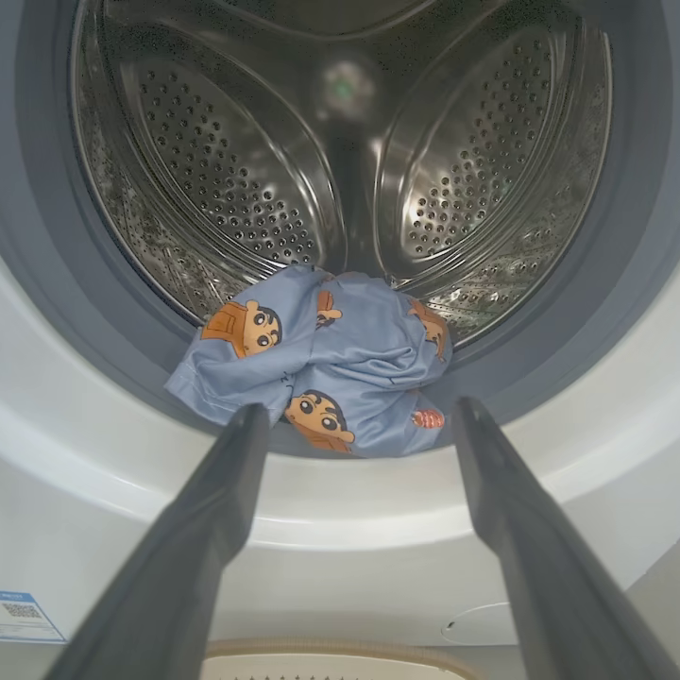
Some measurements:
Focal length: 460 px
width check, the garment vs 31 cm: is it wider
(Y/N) N
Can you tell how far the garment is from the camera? 26.7 cm from the camera.
